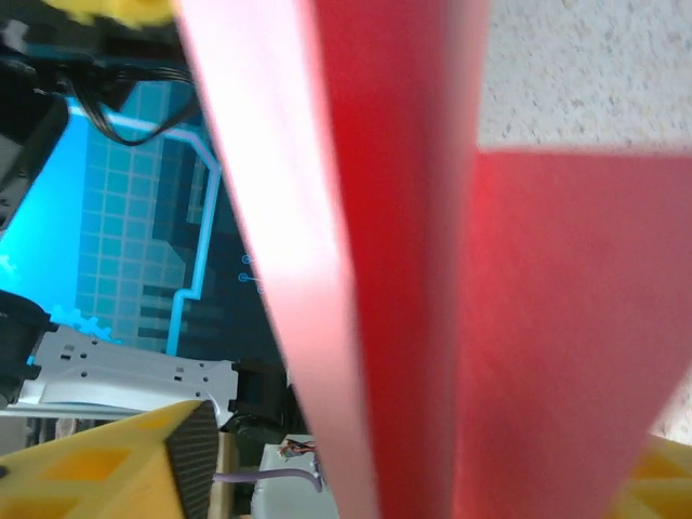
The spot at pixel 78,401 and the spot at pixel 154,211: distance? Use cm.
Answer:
39.6
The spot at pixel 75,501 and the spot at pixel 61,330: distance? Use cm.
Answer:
41.5
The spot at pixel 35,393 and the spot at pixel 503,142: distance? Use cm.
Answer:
45.0
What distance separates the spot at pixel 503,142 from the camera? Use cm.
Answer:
32.0
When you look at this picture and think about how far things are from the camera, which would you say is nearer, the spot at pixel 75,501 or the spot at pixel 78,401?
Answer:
spot at pixel 75,501
